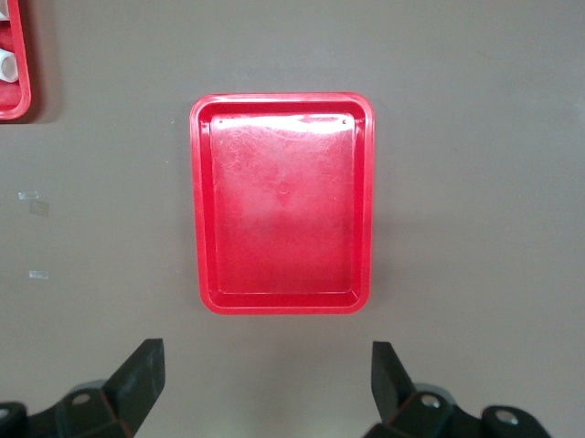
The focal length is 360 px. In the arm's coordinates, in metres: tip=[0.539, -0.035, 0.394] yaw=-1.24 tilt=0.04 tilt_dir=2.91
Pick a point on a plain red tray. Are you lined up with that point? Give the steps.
Plain red tray: at (206, 202)
Where the gripper would land: (290, 221)
Error right in the image ≈ -0.126 m
Error up in the image ≈ 0.035 m
Image right, in the arm's axes = (cos(yaw), sin(yaw)) = (cos(-1.24), sin(-1.24)) = (0.325, -0.946)
Image up, in the arm's axes = (-sin(yaw), cos(yaw)) = (0.946, 0.325)
Move = error right · image right + error up · image up = -0.126 · (0.325, -0.946) + 0.035 · (0.946, 0.325) = (-0.008, 0.131) m
Target = tip + move = (0.539, -0.035) + (-0.008, 0.131) = (0.531, 0.096) m
Distance to move = √((-0.008)² + 0.131²) = 0.131 m
Lined up (within 0.02 m)? 0.131 ≥ 0.02, so no
